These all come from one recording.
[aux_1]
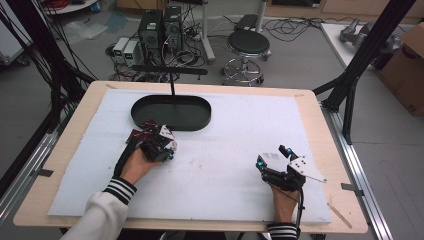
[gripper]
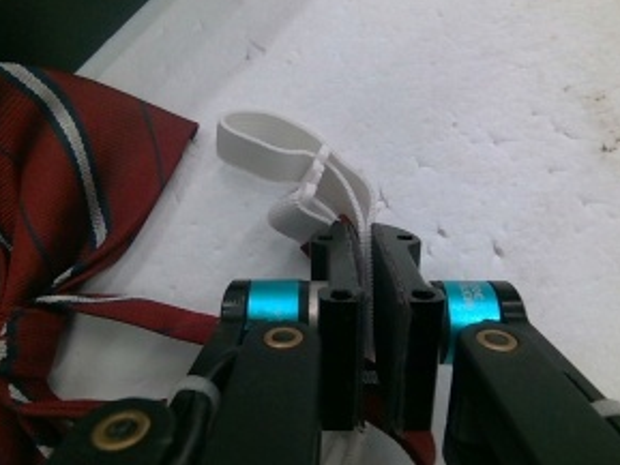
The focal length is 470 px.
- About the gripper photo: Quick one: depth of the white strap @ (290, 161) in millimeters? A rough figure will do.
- About 98 mm.
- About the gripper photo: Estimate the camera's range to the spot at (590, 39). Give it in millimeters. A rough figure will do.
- About 128 mm.
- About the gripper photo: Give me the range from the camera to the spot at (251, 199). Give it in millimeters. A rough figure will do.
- About 124 mm.
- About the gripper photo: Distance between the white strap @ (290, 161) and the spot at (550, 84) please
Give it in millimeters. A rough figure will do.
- About 78 mm.
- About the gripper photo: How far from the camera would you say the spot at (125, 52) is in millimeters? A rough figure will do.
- About 138 mm.
